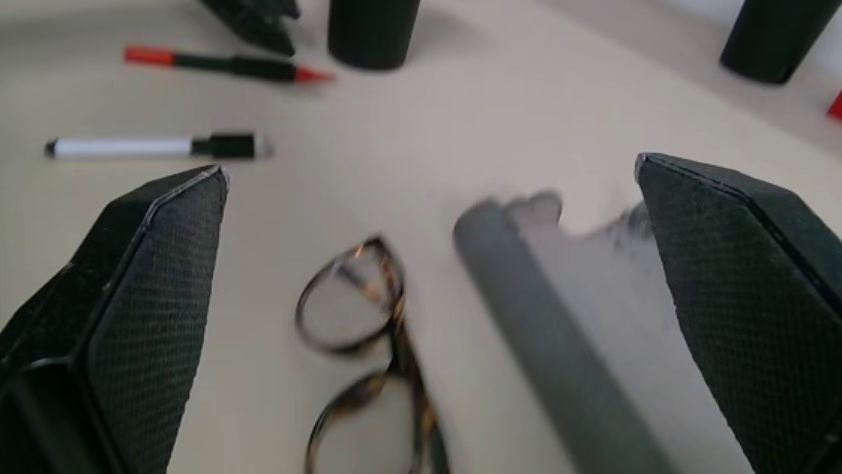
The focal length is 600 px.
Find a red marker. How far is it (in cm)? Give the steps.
Location: (270, 71)
Edges: (124, 54), (333, 77)
Apparent size = √((333 - 124)² + (77 - 54)²) = 210 px
Real size ≈ 13.9 cm
Depth = focal length × real size / apparent size = 600 × 13.9 / 210 = 39.7 cm
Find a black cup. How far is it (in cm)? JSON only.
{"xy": [767, 15], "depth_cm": 48.5}
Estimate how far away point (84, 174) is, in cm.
29.5
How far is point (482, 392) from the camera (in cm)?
22.5
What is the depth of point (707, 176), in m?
0.08
